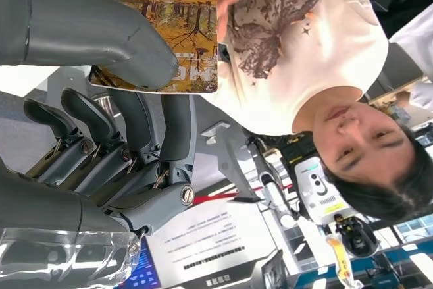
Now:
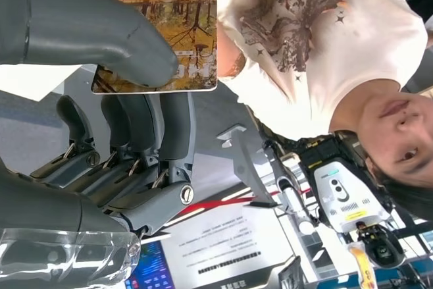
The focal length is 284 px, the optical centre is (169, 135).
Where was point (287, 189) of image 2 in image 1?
[269, 184]
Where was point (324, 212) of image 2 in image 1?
[304, 206]
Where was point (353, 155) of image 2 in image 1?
hidden
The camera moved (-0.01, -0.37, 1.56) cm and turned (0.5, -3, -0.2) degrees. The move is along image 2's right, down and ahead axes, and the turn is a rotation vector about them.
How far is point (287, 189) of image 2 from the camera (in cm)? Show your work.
Same point in image 1: (269, 184)
Lens distortion: small
With the camera's turn undone = (269, 184) rotated by (-0.5, 3, 0.2) degrees = (286, 188)
Shift in x = 286 - 287 = -1 px, too small to triangulate
Depth by eye: about 188.9 cm
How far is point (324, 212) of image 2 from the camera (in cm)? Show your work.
Same point in image 1: (304, 206)
Lens distortion: small
With the camera's turn undone = (304, 206) rotated by (-0.5, 3, 0.2) degrees = (323, 211)
Shift in x = 323 - 324 = -1 px, too small to triangulate
Depth by eye: about 173.8 cm
